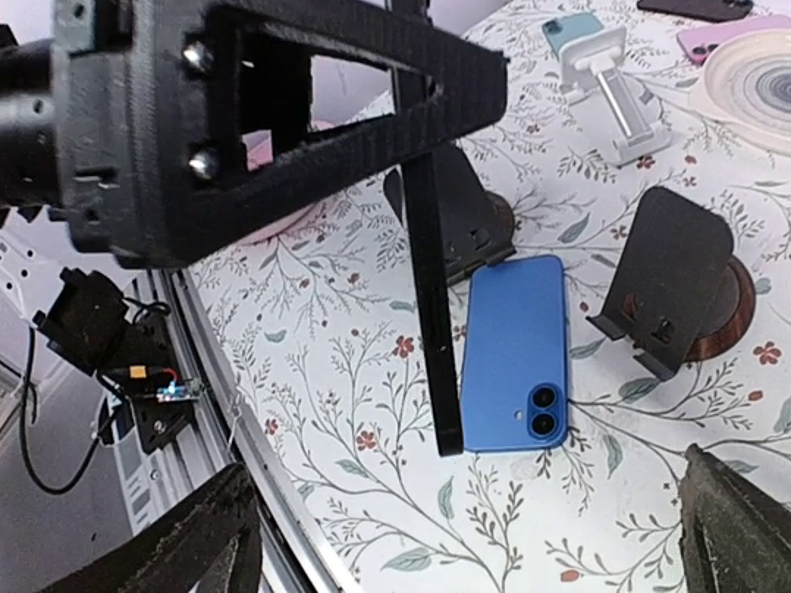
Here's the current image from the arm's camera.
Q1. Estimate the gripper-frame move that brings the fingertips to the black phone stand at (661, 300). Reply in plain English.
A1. Measured from the fingertips in gripper coordinates, the black phone stand at (661, 300) lies 0.116 meters right, 0.063 meters down and 0.171 meters forward.

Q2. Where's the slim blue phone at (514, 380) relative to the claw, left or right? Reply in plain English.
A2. Aligning the TCP with the slim blue phone at (514, 380) requires a shift to the right.

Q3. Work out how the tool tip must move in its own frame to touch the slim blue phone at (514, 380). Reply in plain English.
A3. In the end effector's own frame, reaching the slim blue phone at (514, 380) takes a move of 0.033 meters right, 0.129 meters down and 0.181 meters forward.

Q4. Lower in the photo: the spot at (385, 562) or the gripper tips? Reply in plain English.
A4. The spot at (385, 562) is lower in the photo.

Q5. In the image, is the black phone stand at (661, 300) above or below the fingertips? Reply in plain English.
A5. The black phone stand at (661, 300) appears above the fingertips in the image.

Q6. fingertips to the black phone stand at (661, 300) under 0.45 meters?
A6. Yes

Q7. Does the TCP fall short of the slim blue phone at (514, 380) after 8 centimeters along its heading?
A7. Yes

